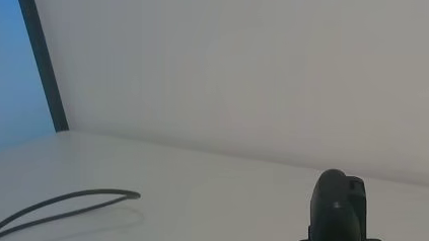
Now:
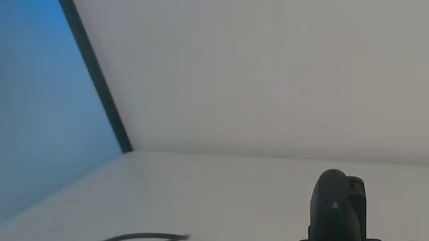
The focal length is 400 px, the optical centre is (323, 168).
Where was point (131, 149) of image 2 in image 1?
[67, 128]
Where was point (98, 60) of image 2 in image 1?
[42, 29]
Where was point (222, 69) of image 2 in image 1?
[178, 55]
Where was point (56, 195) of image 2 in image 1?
out of view
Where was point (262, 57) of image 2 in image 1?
[221, 47]
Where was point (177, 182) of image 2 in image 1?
[116, 166]
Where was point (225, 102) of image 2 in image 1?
[178, 90]
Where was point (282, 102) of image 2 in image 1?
[237, 96]
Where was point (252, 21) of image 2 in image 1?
[214, 9]
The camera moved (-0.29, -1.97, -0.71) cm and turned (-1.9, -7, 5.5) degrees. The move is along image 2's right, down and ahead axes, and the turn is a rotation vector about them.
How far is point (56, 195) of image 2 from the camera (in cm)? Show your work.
Same point in image 1: out of view, so can't triangulate
Depth ~ 61.5 cm
